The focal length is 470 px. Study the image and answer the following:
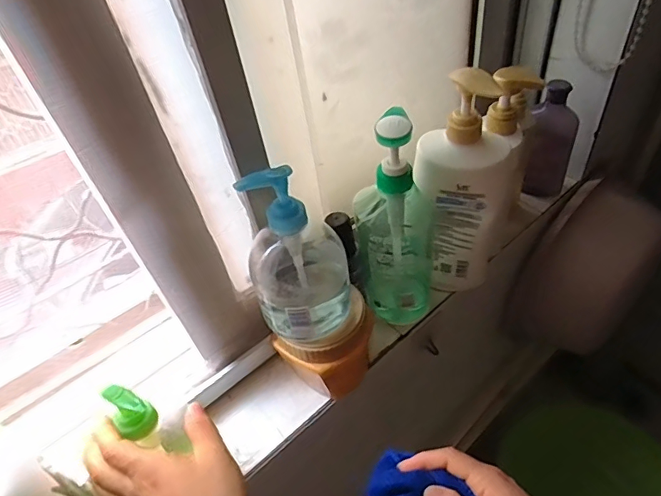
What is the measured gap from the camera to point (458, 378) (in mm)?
821

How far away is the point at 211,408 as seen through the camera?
0.522 metres

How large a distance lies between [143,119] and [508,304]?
26.27 inches

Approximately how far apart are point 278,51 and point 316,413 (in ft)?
1.173

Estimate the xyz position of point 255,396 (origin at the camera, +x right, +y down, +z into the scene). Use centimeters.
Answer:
(-7.8, 16.2, 53.2)

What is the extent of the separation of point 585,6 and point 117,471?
0.694m

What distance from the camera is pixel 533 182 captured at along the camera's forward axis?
2.210 feet

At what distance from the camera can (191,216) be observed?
16.10 inches

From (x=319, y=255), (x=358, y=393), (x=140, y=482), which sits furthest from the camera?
(x=358, y=393)

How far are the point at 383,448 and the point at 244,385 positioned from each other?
37.2 cm

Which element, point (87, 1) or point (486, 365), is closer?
point (87, 1)

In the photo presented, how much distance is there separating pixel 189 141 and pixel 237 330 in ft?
0.676

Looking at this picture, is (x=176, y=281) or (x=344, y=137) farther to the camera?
(x=344, y=137)

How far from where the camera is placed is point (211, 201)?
17.02 inches

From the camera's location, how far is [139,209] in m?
0.365

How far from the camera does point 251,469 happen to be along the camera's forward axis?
47.5 centimetres

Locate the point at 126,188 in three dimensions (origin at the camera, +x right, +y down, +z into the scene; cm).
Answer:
(-13.9, -4.1, 35.3)

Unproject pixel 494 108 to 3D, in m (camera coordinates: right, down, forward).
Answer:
(0.184, -0.155, 0.508)

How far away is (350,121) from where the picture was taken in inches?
19.12

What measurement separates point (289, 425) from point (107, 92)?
0.351 m

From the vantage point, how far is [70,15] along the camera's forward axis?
0.947 ft

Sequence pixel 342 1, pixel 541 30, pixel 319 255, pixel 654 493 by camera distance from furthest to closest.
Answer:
1. pixel 654 493
2. pixel 541 30
3. pixel 319 255
4. pixel 342 1

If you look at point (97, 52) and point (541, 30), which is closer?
point (97, 52)
